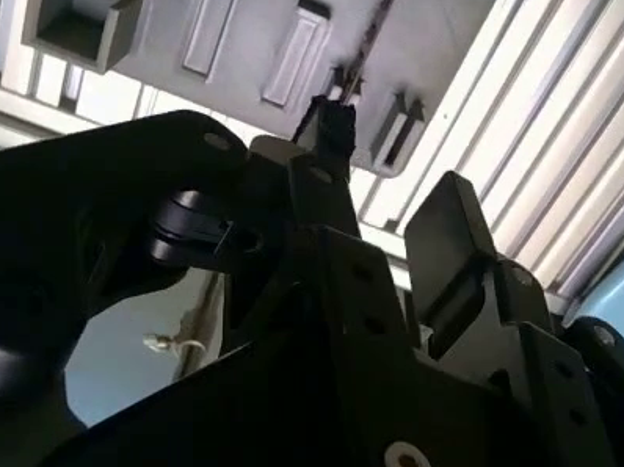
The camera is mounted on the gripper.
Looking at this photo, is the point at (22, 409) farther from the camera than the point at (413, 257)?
no
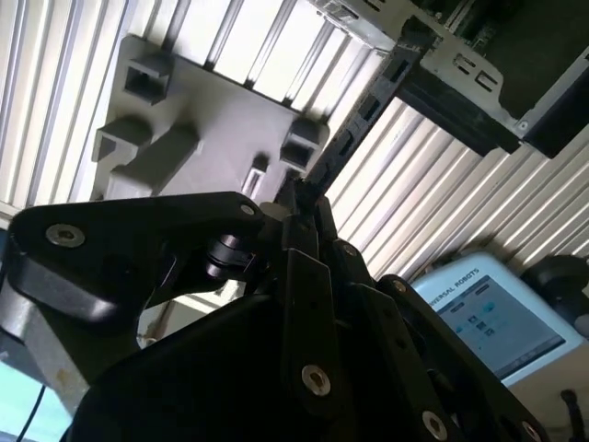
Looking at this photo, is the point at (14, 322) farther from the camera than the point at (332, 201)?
no
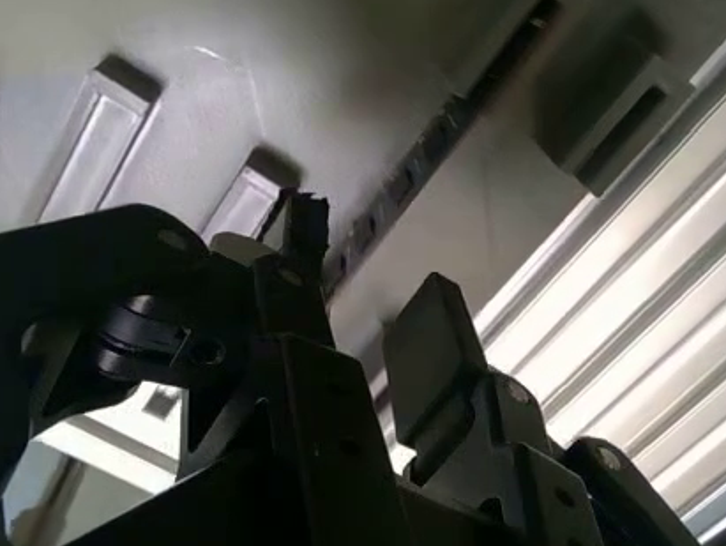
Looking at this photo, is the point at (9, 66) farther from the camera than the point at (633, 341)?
no
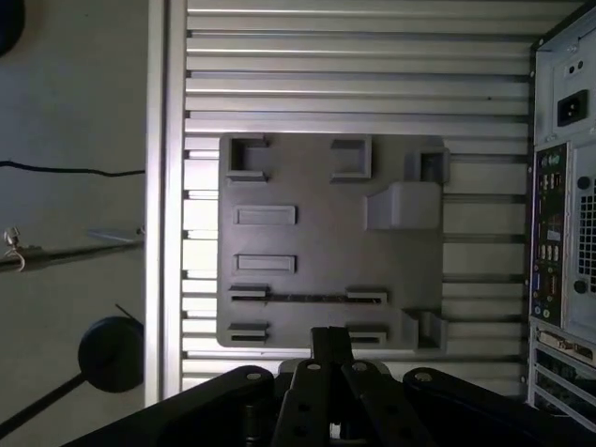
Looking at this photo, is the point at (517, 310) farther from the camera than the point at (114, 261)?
no
